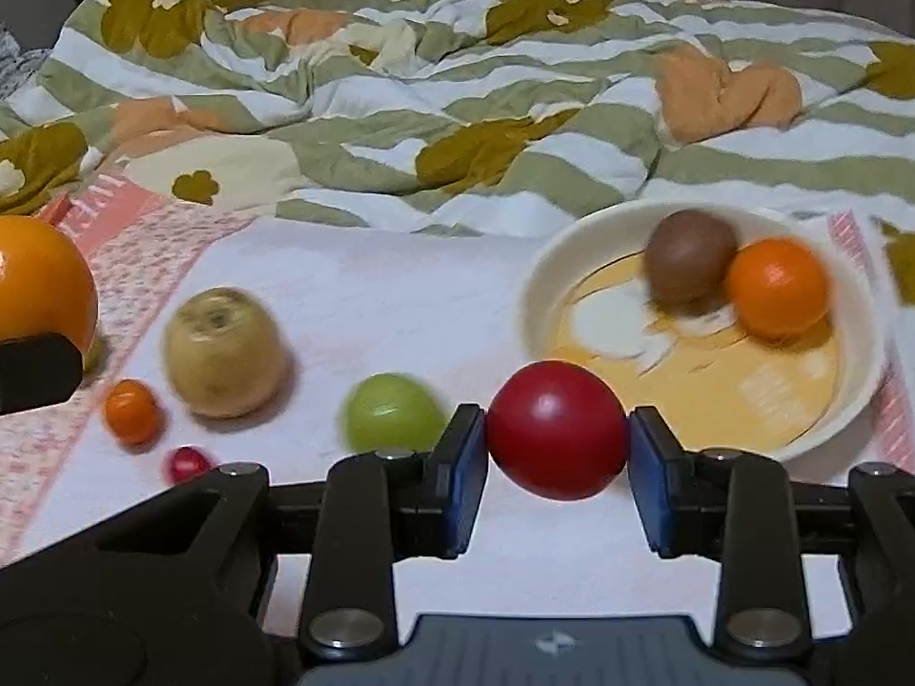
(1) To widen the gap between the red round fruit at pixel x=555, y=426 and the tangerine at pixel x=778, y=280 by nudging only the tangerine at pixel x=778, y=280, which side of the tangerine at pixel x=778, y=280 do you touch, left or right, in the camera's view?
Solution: Left
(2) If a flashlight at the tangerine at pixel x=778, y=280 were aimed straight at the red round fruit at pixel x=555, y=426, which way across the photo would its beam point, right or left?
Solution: Left
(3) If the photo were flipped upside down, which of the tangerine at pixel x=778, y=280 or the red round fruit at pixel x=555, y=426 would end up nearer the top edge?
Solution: The red round fruit
